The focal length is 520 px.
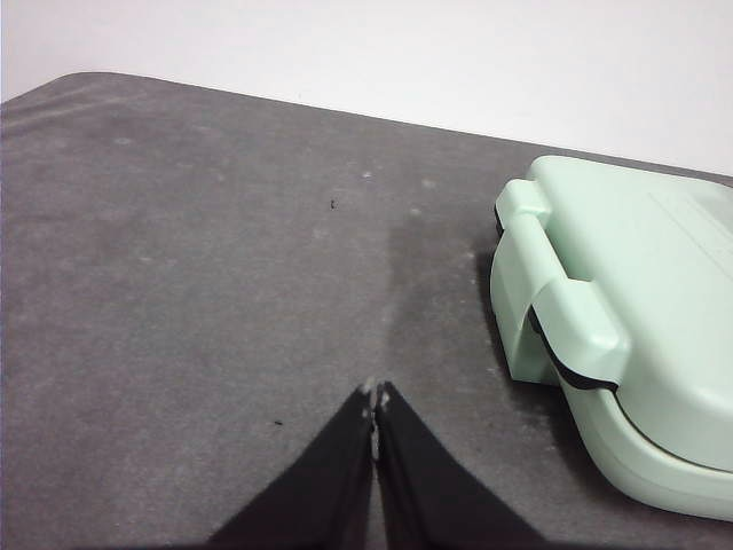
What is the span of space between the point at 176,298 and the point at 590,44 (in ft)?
1.93

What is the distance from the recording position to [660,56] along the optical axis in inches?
25.71

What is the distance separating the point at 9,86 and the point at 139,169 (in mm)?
386

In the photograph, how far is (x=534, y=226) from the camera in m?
0.31

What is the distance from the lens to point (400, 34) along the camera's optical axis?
2.112ft

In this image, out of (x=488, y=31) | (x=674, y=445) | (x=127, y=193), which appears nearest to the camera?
(x=674, y=445)

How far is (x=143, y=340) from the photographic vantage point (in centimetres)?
28.7

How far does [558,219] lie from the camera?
0.31 meters

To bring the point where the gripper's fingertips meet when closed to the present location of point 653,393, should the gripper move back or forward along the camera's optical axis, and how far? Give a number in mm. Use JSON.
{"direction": "forward", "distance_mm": 75}

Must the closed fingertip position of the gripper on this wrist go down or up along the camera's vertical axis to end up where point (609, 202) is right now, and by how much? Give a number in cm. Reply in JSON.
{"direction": "up", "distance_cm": 7.4}

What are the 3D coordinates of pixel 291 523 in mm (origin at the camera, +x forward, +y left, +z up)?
(70, 11, -33)

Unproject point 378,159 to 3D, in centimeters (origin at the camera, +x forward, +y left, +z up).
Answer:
(56.8, -0.4, 12.6)

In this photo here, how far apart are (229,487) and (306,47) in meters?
0.57

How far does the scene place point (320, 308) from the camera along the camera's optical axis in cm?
33.4

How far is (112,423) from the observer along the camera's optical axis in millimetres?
241

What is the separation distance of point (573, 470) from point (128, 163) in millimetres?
427

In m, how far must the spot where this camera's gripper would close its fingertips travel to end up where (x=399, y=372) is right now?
0.18

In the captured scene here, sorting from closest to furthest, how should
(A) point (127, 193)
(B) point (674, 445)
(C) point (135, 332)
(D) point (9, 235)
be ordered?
(B) point (674, 445), (C) point (135, 332), (D) point (9, 235), (A) point (127, 193)

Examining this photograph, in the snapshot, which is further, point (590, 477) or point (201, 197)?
point (201, 197)

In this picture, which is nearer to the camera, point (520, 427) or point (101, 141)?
point (520, 427)

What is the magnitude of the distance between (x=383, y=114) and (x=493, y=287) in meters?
0.42

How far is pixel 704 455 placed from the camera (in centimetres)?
19.2

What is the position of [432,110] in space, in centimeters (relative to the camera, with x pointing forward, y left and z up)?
(69.3, -7.6, 22.0)

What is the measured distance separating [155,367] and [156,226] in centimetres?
14.9

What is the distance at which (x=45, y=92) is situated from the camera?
58.8cm

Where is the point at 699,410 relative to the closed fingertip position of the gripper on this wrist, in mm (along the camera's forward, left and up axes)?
(62, -114, -18)

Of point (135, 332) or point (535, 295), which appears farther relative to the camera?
point (135, 332)
